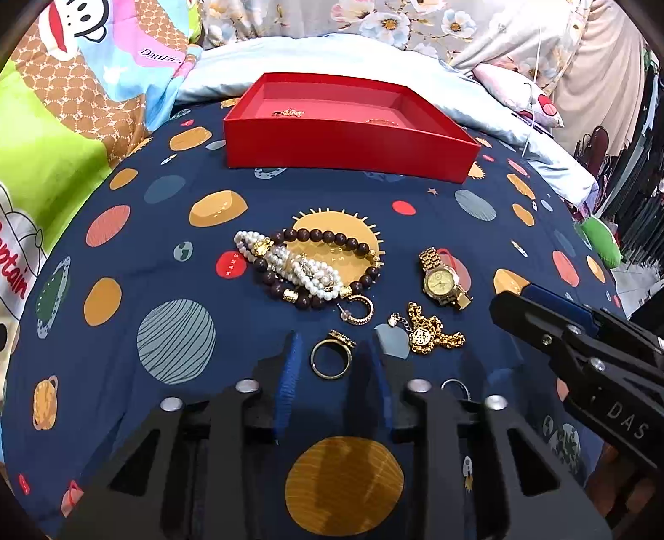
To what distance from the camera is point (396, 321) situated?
0.466ft

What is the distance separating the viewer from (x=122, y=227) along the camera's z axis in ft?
0.518

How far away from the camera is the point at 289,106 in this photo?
1.069 ft

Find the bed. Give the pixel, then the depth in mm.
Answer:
(121, 324), 114 mm

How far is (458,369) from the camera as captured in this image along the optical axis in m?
0.127

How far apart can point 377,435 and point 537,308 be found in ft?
0.311

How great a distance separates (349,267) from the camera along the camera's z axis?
0.160 m

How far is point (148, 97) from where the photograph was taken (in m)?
0.252

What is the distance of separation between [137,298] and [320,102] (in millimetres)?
372

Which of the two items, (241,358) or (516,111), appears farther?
(516,111)

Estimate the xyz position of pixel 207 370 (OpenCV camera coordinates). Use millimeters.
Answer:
(-62, 50, 111)

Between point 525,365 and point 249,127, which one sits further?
point 249,127

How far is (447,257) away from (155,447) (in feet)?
0.644

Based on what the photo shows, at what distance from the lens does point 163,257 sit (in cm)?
14.6

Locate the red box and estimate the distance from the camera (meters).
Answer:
(345,143), 0.203 meters

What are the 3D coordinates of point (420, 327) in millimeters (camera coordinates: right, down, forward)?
(51, 33, 141)

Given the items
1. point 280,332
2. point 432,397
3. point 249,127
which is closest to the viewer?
point 432,397

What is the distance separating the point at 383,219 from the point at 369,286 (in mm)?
65

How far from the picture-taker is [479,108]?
1.521 ft
